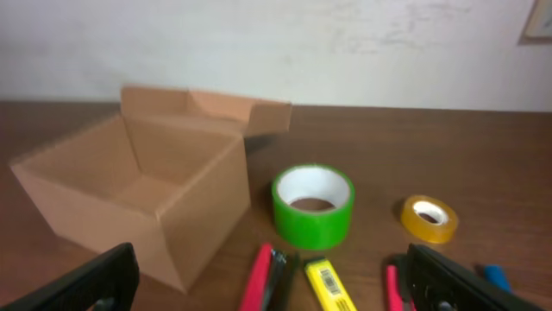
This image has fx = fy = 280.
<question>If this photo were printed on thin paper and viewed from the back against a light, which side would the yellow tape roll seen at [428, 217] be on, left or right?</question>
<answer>left</answer>
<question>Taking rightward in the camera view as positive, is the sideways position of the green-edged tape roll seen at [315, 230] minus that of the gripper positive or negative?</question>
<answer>positive</answer>
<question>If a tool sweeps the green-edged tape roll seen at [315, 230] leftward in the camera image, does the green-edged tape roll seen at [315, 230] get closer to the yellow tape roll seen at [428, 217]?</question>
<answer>no</answer>
